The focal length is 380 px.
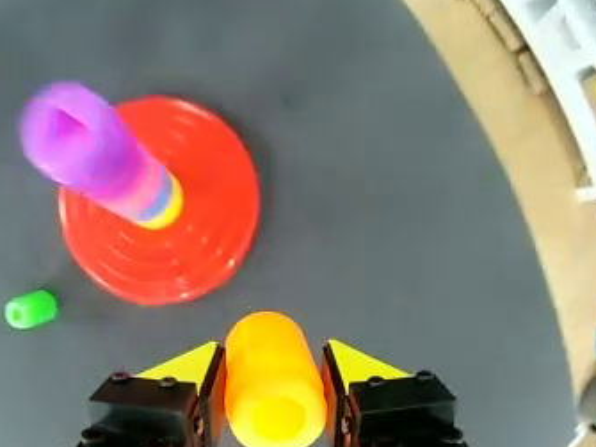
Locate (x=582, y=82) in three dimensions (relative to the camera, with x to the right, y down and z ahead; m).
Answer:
(1.102, -0.526, 1.065)

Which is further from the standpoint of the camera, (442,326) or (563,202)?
(563,202)

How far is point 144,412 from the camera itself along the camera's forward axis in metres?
0.074

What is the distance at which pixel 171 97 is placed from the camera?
307 mm

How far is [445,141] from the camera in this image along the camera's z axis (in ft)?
1.156

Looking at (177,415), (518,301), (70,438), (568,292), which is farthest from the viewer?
(568,292)

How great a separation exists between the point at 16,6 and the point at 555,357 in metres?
0.760

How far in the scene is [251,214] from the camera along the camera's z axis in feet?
0.971

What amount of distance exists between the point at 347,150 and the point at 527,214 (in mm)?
1195

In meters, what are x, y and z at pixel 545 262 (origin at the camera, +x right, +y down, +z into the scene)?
(0.957, 0.159, 1.226)

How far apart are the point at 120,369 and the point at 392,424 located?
0.932ft

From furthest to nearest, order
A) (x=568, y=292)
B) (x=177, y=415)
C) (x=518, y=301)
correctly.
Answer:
1. (x=568, y=292)
2. (x=518, y=301)
3. (x=177, y=415)

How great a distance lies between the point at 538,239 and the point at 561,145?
42.5cm

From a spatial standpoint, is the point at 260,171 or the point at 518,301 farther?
the point at 518,301

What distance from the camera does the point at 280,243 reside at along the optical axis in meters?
0.320

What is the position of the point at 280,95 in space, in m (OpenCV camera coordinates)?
(-0.016, -0.115, 0.324)

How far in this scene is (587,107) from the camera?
1.094 meters

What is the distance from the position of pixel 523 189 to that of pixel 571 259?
1.334ft

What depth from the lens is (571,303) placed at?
49.33 inches

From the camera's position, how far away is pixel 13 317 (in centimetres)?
22.5

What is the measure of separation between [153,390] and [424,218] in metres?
0.308

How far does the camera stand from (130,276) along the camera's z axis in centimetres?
27.3

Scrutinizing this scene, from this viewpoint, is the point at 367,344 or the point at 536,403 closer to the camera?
the point at 367,344
